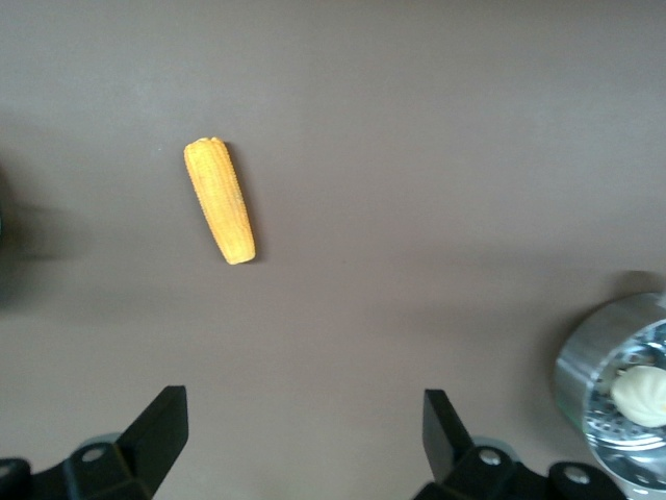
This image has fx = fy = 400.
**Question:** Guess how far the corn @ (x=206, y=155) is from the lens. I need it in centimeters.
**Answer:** 46.5 centimeters.

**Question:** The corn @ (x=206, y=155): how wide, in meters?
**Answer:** 0.049 meters.

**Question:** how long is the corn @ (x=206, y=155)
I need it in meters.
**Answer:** 0.152 meters.

